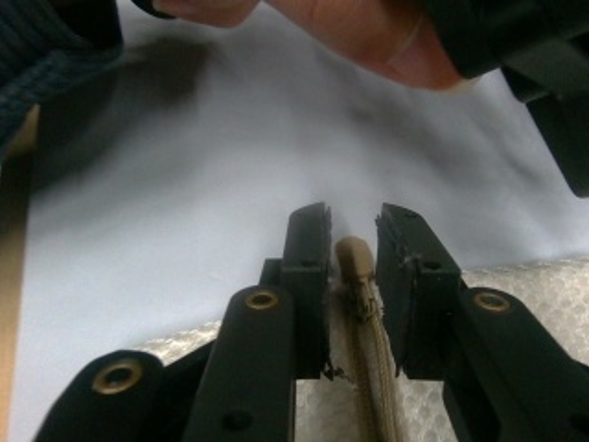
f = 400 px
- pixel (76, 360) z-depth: 4.5 inches
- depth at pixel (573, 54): 2.3 inches
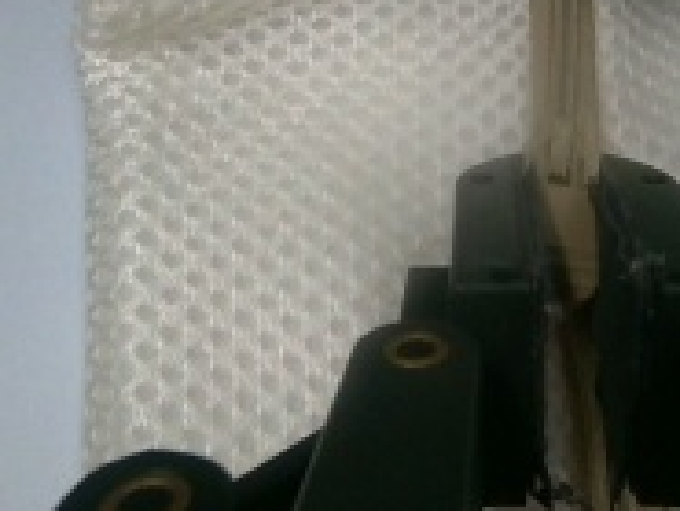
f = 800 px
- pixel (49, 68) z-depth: 5.3 inches
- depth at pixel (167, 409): 4.4 inches
